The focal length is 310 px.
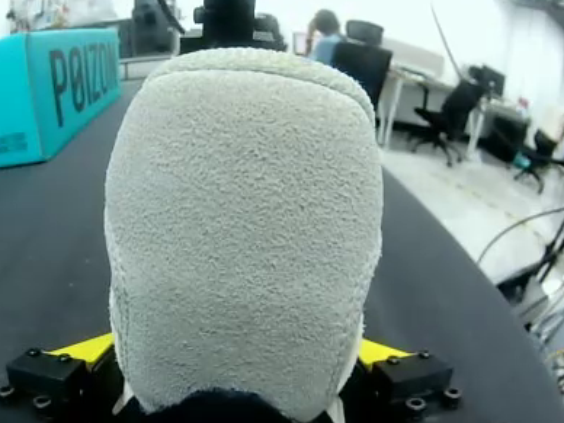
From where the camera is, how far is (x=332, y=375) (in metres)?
0.07

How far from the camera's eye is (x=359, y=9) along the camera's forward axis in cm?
275.6

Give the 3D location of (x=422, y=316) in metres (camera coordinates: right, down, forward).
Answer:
(0.084, 0.059, 0.160)

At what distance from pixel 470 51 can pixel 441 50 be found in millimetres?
552

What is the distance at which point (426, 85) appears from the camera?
2.76 m

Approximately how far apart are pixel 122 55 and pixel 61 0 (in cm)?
115.3

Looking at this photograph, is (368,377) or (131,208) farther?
(368,377)

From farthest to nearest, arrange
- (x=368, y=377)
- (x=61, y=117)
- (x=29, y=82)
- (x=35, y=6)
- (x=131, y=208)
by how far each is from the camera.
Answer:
(x=35, y=6) → (x=61, y=117) → (x=29, y=82) → (x=368, y=377) → (x=131, y=208)

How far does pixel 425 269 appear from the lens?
19.7cm

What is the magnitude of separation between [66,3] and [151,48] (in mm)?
1215

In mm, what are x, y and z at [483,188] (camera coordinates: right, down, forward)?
(1980, -236, 2523)

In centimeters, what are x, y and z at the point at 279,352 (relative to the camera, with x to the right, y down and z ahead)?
(0.0, 3.0, 6.1)

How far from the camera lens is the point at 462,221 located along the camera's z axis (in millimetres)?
1884

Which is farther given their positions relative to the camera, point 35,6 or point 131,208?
point 35,6

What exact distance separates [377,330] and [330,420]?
82mm

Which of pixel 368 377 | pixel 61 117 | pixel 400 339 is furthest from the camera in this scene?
pixel 61 117

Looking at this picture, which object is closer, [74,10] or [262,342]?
[262,342]

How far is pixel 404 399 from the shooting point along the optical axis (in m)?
0.06

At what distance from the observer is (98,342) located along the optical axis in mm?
81

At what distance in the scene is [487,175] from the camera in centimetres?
289.4

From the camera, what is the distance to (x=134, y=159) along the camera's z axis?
57 mm

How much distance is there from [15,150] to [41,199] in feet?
0.38

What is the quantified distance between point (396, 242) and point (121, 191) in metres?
0.20
